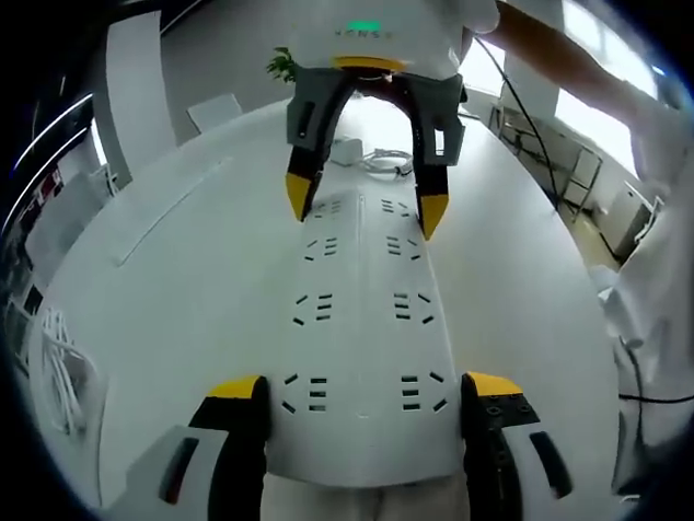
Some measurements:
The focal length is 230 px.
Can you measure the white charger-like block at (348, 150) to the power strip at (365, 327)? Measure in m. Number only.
0.264
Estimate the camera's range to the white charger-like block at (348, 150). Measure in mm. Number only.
295
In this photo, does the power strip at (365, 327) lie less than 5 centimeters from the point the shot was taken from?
no
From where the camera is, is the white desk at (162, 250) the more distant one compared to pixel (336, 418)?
yes
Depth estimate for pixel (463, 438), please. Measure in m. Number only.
0.069
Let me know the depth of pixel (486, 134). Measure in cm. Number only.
50.5
